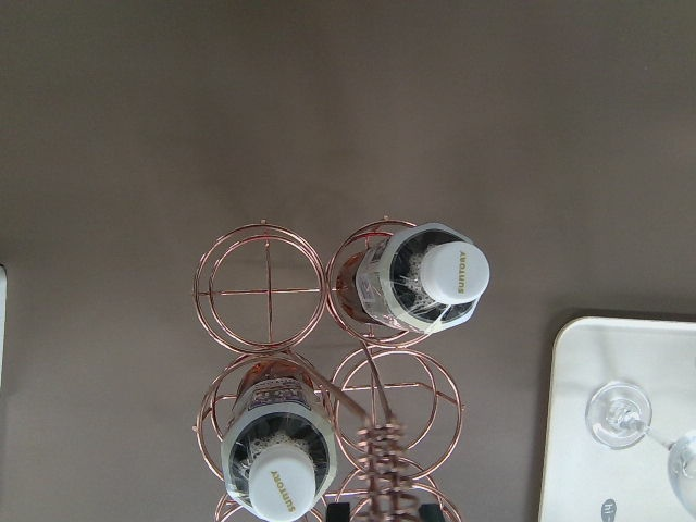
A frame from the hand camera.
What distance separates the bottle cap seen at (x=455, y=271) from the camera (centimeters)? Somewhere near 25.5 centimeters.
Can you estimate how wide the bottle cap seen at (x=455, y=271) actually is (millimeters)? Just about 35 millimeters.
